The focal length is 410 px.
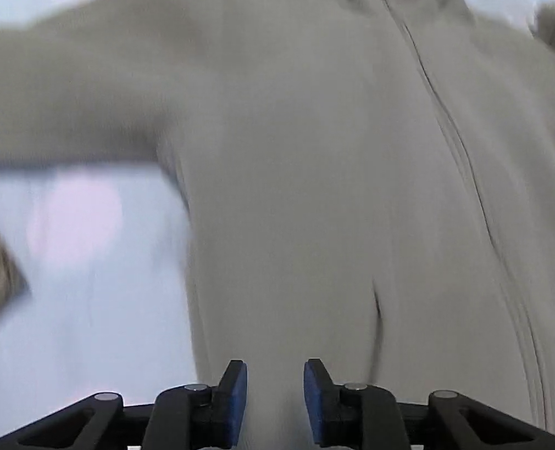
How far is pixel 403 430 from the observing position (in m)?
0.078

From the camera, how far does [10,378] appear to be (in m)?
0.231

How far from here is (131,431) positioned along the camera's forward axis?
0.087 metres

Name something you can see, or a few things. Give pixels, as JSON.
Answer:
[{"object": "sleeve", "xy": [18, 87]}, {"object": "olive zip hoodie", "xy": [331, 191]}]

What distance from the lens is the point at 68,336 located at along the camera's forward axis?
0.828ft

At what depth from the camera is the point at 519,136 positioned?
1.343ft

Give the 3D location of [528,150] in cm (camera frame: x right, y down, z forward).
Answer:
(28.3, -9.3, 40.3)

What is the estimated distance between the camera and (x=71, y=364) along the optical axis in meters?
0.246

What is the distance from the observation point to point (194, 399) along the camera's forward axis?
9.8 cm

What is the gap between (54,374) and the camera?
0.240m

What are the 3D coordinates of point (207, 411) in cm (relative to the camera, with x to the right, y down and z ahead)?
(-1.8, 4.7, 9.7)
